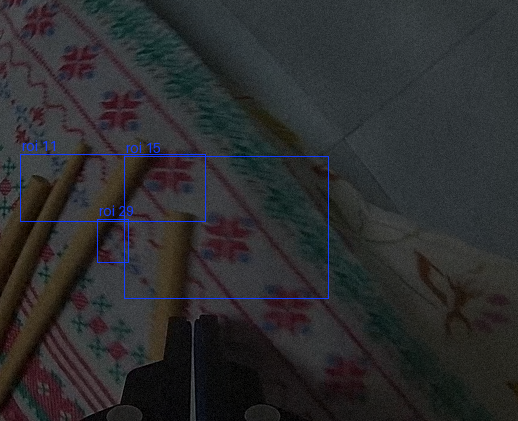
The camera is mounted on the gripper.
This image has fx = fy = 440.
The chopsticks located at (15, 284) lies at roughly 0.148 m from the camera.
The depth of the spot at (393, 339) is 0.136 m.
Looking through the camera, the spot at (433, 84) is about 0.413 m away.
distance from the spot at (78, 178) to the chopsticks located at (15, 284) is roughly 0.050 m
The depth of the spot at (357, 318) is 0.135 m.
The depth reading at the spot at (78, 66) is 0.146 m.
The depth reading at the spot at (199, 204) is 0.137 m.
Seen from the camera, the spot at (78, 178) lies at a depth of 0.144 m.
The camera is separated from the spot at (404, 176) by 0.420 m.
